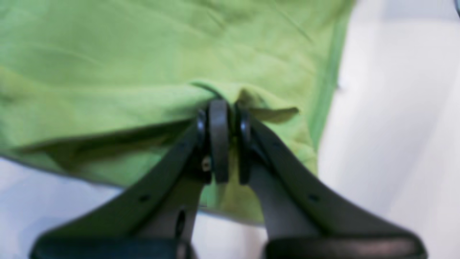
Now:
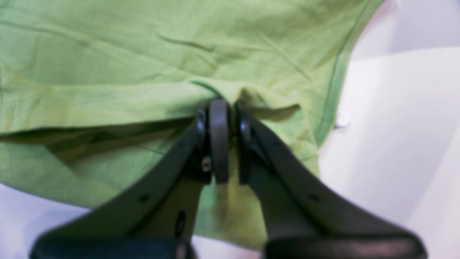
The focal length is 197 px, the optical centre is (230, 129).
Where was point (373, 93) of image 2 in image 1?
[370, 62]
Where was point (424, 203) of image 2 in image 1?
[418, 170]
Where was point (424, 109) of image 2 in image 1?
[418, 80]
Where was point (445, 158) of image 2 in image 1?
[437, 128]
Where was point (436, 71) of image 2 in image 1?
[428, 44]
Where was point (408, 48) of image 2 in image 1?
[403, 21]
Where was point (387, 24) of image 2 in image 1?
out of view
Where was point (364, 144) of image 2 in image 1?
[363, 111]
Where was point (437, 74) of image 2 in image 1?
[429, 47]
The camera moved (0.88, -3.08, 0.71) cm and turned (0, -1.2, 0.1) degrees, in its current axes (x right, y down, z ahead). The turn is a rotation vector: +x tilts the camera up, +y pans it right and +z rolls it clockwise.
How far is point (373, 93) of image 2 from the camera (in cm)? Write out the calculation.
Same point in image 1: (370, 62)
Lens distortion: small
Without the rotation = (370, 62) rotated by (0, 1.2, -0.1) degrees = (376, 61)
Parallax in y = 61 - 93 = -32 px
Pixels from centre = 61 - 129 = -68 px
Depth = (focal length * move down - pixels from centre * move ahead) / parallax = (197 * (-3.08) - (-68) * 0.71) / (-32) = (-606.76 - (-48.28)) / (-32) = -558.48 / (-32) = 17.5 cm
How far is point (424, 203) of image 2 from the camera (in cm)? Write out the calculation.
Same point in image 1: (418, 170)
Lens distortion: small
Without the rotation = (418, 170) rotated by (0, 1.2, -0.1) degrees = (426, 171)
Parallax in y = 171 - 203 = -32 px
Pixels from centre = 171 - 129 = 42 px
Depth = (focal length * move down - pixels from centre * move ahead) / parallax = (197 * (-3.08) - 42 * 0.71) / (-32) = (-606.76 - 29.82) / (-32) = -636.58 / (-32) = 19.9 cm
